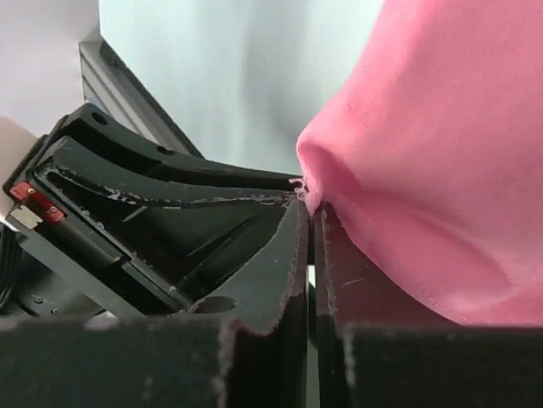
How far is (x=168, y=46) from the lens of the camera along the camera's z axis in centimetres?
36.8

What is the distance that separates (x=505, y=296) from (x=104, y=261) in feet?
0.542

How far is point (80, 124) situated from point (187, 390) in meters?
0.182

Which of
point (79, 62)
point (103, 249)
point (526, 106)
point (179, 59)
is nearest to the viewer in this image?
point (526, 106)

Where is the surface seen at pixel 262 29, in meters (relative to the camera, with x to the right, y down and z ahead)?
(-0.005, -0.101, 0.248)

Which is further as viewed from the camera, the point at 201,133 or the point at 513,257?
the point at 201,133

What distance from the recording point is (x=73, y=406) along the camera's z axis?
3.7 cm

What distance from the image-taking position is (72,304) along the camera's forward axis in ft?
0.697

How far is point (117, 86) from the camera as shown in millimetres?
516

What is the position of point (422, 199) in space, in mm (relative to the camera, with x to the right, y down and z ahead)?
(62, -3, 176)

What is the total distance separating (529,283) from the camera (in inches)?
5.93

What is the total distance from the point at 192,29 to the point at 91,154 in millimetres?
172

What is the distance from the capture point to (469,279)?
16.4 centimetres

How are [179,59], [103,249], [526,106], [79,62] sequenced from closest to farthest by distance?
[526,106], [103,249], [179,59], [79,62]

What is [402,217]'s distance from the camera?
180 mm

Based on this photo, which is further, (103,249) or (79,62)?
(79,62)

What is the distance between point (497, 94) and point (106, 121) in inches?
6.40

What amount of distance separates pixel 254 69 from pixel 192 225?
0.378ft

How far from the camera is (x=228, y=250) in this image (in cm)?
21.0

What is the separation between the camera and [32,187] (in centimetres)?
18.1

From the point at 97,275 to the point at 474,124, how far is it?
0.167 metres

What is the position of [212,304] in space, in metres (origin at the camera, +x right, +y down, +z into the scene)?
(-0.010, 0.017, 0.078)

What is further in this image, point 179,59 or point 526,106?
point 179,59
